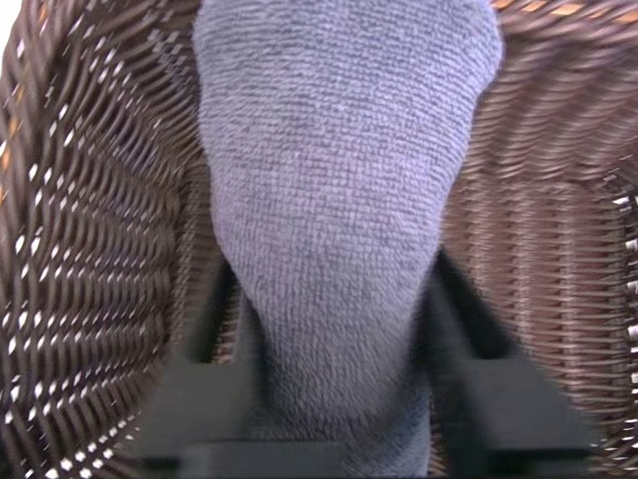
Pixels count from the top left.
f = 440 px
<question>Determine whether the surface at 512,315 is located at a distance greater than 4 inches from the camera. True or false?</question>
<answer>true</answer>
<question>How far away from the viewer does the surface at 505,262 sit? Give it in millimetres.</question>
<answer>roughly 231 millimetres</answer>
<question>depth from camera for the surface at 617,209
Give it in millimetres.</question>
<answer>roughly 238 millimetres</answer>
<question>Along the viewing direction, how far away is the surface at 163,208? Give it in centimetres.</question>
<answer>roughly 21 centimetres</answer>
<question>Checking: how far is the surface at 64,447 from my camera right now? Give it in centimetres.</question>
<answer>roughly 14 centimetres</answer>
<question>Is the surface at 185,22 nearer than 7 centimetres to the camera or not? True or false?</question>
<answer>false</answer>
